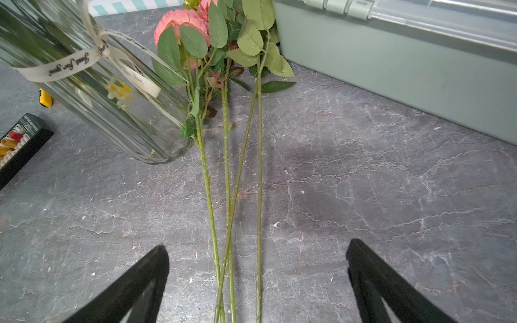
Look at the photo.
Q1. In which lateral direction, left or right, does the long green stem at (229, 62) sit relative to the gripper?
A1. Left.

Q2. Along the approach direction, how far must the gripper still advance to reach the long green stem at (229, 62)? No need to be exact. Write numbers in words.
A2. Ten inches.

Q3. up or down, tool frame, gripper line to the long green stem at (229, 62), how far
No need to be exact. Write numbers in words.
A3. Three inches up.

